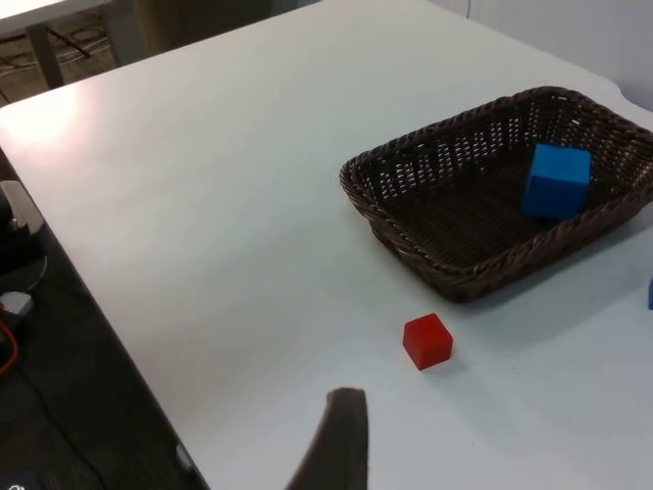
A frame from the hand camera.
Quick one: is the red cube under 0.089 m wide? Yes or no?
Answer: Yes
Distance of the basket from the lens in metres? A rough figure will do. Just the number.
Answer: 0.52
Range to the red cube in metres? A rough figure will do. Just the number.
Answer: 0.49
